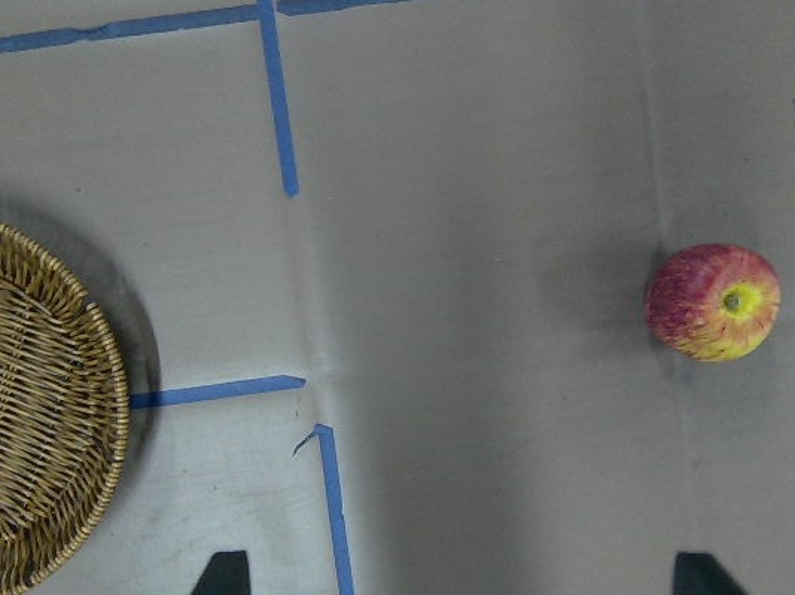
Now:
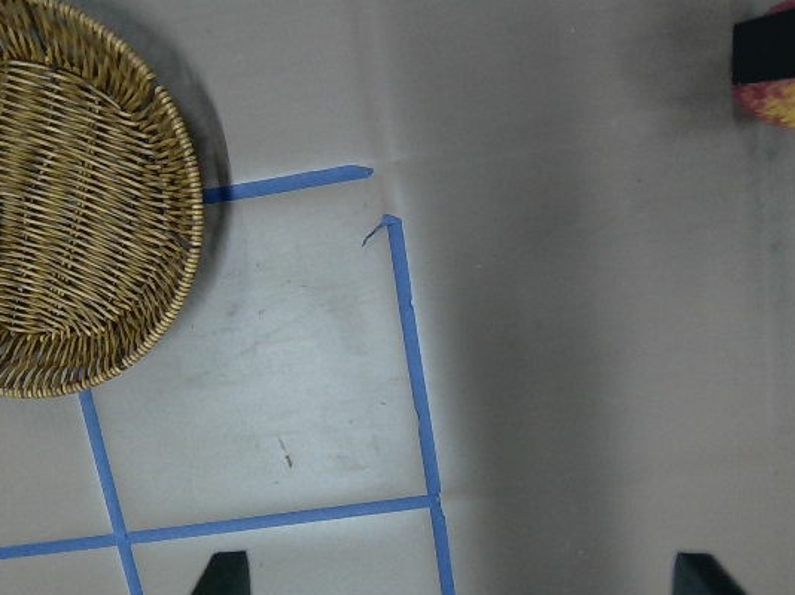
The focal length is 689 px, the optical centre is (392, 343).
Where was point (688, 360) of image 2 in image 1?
[617, 574]
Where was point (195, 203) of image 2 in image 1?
[121, 418]
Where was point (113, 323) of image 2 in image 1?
[26, 530]
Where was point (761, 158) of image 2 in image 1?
[678, 380]
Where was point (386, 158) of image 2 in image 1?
[318, 369]
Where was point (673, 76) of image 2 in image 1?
[594, 303]
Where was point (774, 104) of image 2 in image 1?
[685, 343]
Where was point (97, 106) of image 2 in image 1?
[27, 312]
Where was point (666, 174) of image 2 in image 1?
[590, 393]
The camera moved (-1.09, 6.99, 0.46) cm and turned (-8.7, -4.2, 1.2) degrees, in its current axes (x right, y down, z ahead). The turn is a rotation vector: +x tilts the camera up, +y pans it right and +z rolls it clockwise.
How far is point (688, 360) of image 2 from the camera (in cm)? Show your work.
Match in image 1: (617, 574)
Lens distortion: small
With the camera's turn undone = (617, 574) rotated by (8.7, 4.2, -1.2) degrees = (668, 462)
Shift in y = 462 - 360 = 102 px
Pixels from centre = 462 - 343 = 119 px
Depth = (focal length × move down - pixels from centre × move ahead) / shift = (689 × 6.99 - 119 × 0.46) / 102 = (4816.11 - 54.74) / 102 = 4761.37 / 102 = 46.7 cm
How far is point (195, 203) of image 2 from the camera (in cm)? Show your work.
Match in image 1: (121, 418)
Lens distortion: small
With the camera's turn undone = (121, 418) rotated by (8.7, 4.2, -1.2) degrees = (180, 317)
Shift in y = 317 - 203 = 114 px
Pixels from centre = 317 - 343 = -26 px
Depth = (focal length × move down - pixels from centre × move ahead) / shift = (689 × 6.99 - (-26) × 0.46) / 114 = (4816.11 - (-11.96)) / 114 = 4828.07 / 114 = 42.4 cm
